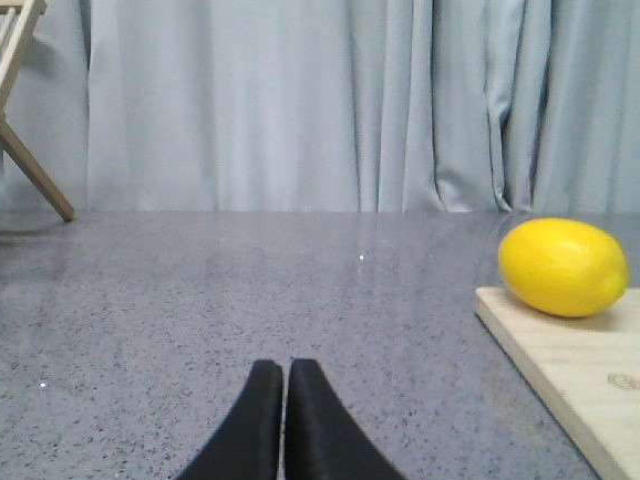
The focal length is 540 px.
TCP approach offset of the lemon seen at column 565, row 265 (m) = 0.224
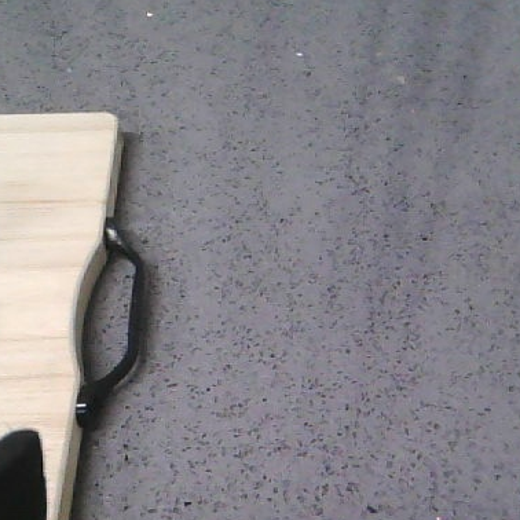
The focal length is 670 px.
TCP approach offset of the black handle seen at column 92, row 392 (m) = 0.151
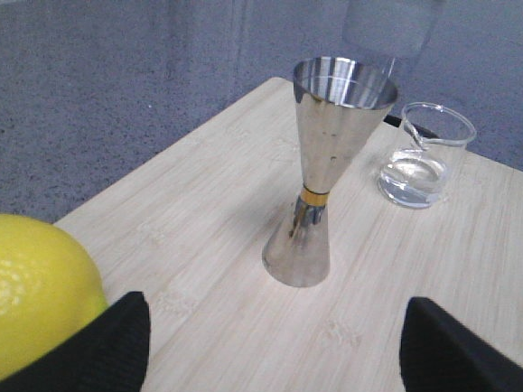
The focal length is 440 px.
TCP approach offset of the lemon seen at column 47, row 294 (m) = 0.041
